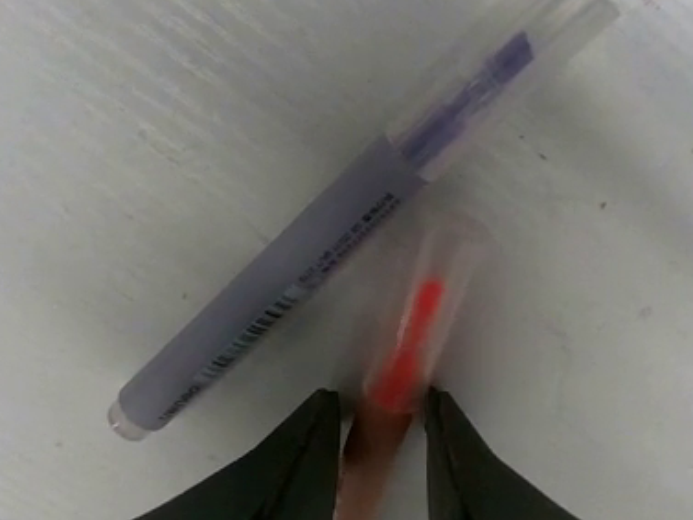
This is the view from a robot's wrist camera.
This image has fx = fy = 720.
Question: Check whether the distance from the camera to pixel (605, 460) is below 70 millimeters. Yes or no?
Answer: No.

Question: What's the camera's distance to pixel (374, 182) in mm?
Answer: 124 millimeters from the camera.

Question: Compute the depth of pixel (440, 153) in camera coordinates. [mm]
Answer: It's about 122 millimeters away.

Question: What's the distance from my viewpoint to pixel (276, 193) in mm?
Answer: Looks like 131 millimeters.

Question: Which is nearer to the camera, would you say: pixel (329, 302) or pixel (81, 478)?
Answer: Looks like pixel (329, 302).

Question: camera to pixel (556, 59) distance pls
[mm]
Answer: I'd estimate 116 millimeters.

